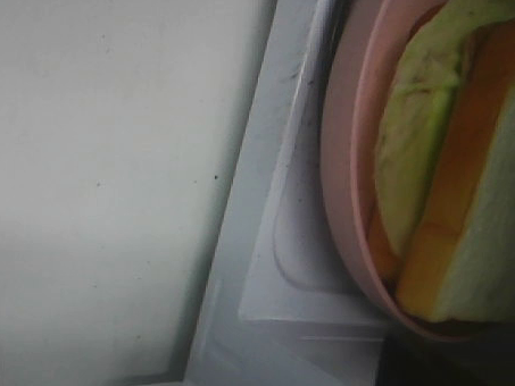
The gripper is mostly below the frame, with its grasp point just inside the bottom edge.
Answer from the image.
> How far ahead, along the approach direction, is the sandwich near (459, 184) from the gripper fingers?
124mm
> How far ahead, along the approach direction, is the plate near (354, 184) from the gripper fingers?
106mm
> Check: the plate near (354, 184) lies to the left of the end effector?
no
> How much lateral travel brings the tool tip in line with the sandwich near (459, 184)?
115mm right
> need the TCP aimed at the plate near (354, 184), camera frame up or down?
up
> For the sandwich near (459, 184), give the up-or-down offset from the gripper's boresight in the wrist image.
5mm up
